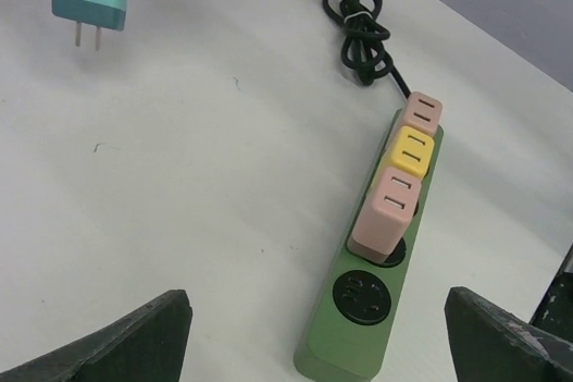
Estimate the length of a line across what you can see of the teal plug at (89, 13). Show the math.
Actual size ≈ 4.8 cm
Opposite edges: (53, 13), (125, 13)
Size in pixels = 125 - 53 = 72 px
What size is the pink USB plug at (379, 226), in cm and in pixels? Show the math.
Actual size ≈ 5.7 cm
Opposite edges: (364, 257), (406, 174)
Size in pixels = √((406 - 364)² + (257 - 174)²) = 93 px
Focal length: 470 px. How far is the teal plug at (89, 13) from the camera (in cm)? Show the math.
Distance from the camera = focal length · actual size / size in pixels = 470 · 4.8 / 72 = 31.3 cm
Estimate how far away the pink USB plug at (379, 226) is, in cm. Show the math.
Distance from the camera = focal length · actual size / size in pixels = 470 · 5.7 / 93 = 28.8 cm
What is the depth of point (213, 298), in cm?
28.7
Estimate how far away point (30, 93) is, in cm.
33.5
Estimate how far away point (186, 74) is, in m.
0.395
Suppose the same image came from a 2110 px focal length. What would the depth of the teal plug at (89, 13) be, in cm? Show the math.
Distance from the camera = focal length · actual size / size in pixels = 2110 · 4.8 / 72 = 140.7 cm
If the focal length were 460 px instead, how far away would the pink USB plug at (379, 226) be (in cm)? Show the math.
Distance from the camera = focal length · actual size / size in pixels = 460 · 5.7 / 93 = 28.2 cm
